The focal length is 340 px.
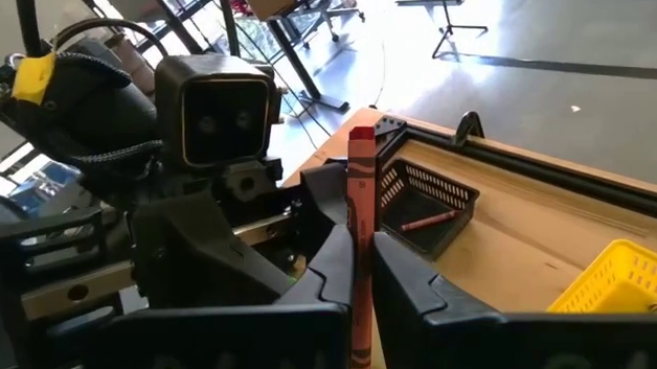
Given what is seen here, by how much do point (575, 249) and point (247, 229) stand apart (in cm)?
39.6

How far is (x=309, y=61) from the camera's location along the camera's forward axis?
11.004 feet

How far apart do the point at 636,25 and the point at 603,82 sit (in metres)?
0.45

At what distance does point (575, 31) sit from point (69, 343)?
2.47 metres

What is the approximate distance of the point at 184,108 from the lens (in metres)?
0.15

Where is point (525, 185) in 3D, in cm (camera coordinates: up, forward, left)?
(-0.2, 46.7, -27.6)

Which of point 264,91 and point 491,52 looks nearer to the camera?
point 264,91

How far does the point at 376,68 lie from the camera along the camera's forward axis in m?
2.65

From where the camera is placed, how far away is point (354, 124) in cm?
75.6

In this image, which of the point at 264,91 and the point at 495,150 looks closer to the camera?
the point at 264,91

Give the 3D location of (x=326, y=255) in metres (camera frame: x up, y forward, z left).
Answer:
(-0.017, 0.083, 0.000)

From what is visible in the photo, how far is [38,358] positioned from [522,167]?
527 mm

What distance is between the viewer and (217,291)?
0.434ft

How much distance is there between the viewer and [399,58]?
8.491 feet

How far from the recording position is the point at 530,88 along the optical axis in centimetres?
174.9

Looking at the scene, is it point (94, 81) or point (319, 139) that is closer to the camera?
point (94, 81)

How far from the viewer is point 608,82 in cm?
155.0

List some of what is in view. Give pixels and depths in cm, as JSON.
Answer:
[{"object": "black bin", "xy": [426, 207], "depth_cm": 52.0}, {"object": "yellow bin", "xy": [613, 278], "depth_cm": 33.4}]
